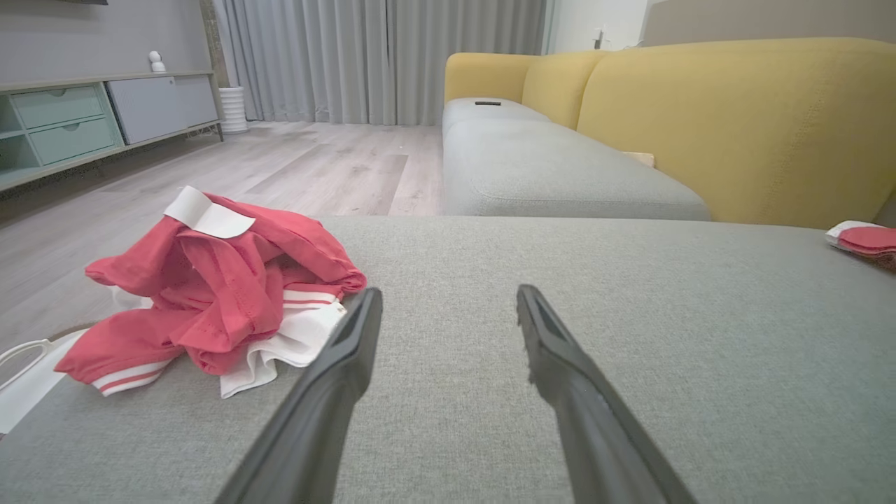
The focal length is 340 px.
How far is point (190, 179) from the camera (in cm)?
183.1
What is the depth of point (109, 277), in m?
0.22
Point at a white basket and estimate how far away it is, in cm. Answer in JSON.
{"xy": [234, 124], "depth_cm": 294.2}
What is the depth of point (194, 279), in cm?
25.8
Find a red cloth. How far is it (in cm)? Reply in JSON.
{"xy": [213, 278], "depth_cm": 23.7}
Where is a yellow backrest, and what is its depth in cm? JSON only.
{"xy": [760, 116], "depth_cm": 68.3}
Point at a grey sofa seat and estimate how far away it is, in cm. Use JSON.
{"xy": [729, 319], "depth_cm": 29.8}
